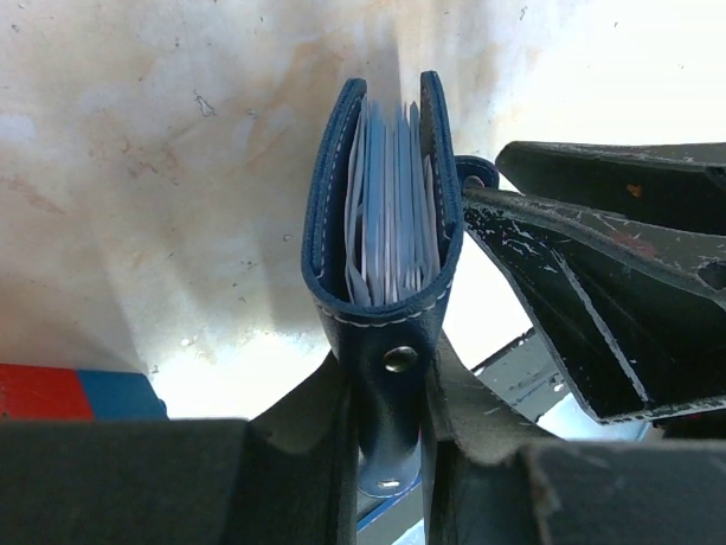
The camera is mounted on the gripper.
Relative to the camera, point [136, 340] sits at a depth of 0.140 m.
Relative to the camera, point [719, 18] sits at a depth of 0.249 m.
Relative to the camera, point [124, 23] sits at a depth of 0.100 m.
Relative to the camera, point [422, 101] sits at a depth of 0.122 m.
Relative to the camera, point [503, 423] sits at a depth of 0.077 m.
